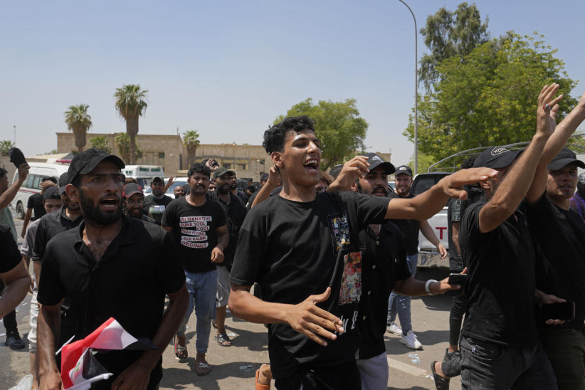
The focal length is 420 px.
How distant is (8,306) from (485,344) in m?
2.90

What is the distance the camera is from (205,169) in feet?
18.1

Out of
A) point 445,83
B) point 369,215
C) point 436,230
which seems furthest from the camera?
point 445,83

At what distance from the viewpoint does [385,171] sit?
13.1 ft

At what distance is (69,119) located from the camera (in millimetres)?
46405

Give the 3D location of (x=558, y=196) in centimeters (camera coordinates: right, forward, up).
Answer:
(187, 302, -1)

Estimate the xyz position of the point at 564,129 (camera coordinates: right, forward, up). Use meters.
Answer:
(1.59, 2.50, 0.38)

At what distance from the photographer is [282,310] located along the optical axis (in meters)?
1.92

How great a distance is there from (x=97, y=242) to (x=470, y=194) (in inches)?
138

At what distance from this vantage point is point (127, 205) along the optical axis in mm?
5487

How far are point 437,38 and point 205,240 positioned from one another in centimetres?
3604

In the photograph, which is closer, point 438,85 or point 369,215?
point 369,215

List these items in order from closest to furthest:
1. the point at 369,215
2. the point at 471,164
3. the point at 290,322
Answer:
the point at 290,322 < the point at 369,215 < the point at 471,164

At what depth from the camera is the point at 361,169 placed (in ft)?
8.26

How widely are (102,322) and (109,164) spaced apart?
89 centimetres

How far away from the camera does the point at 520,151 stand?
9.42ft

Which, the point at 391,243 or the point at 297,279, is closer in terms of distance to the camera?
the point at 297,279

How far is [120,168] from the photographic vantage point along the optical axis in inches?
98.1

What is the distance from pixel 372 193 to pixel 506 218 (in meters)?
2.36

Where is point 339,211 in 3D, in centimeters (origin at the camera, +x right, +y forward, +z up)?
(26, 233, -9)

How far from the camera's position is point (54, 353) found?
235cm

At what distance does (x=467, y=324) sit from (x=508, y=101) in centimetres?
2088

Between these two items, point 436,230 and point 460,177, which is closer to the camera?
point 460,177
